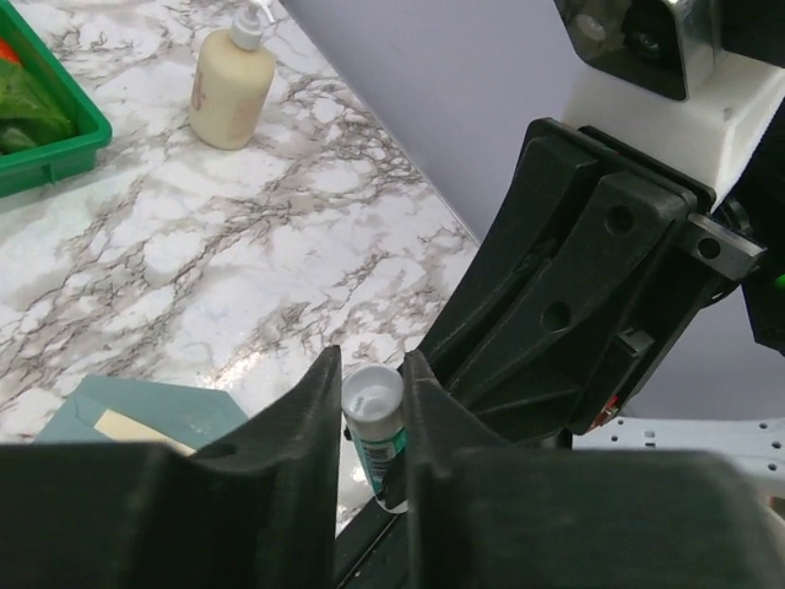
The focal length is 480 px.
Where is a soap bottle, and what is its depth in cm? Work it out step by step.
Pixel: (236, 70)
Endpoints: (198, 65), (273, 80)
Size in pixels = sqrt((273 - 198)**2 + (80 - 65)**2) = 76 px
Physical size ~ 7.7 cm
Depth = focal length * physical size / size in pixels = 480 * 7.7 / 76 = 48.6 cm
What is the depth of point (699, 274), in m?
0.15
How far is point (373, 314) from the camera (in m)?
0.59
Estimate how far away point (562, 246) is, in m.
0.16
